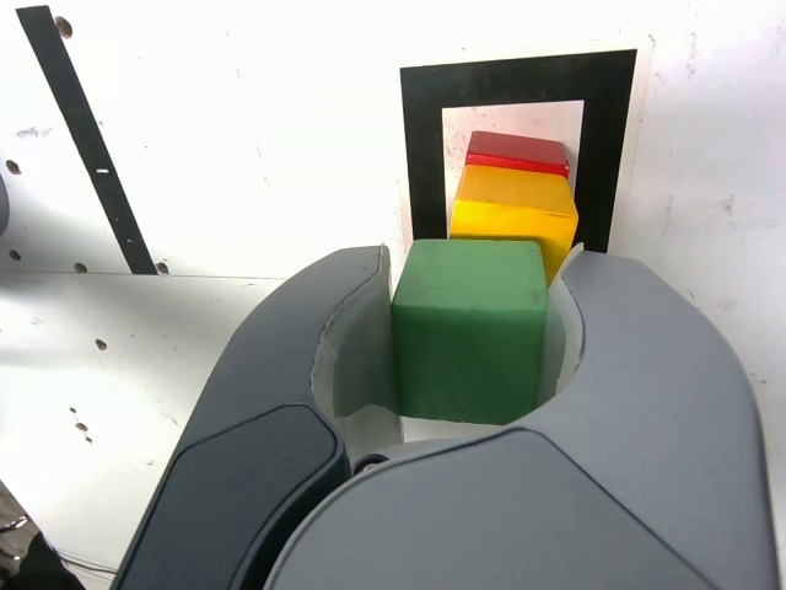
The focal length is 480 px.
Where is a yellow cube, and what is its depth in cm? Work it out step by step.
Location: (504, 203)
Edge pixels: (456, 200), (573, 235)
Span in pixels = sqrt((573 - 456)^2 + (235 - 200)^2) = 122 px
Real span ≈ 3.9 cm
Distance = focal length * real span / span in pixels = 480 * 3.9 / 122 = 15.3 cm
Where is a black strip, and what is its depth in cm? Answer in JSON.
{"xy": [37, 19], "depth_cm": 23.5}
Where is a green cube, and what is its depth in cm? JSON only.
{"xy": [479, 325], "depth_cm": 11.5}
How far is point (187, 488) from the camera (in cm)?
6.6
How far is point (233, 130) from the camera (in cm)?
24.5
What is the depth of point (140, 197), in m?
0.278
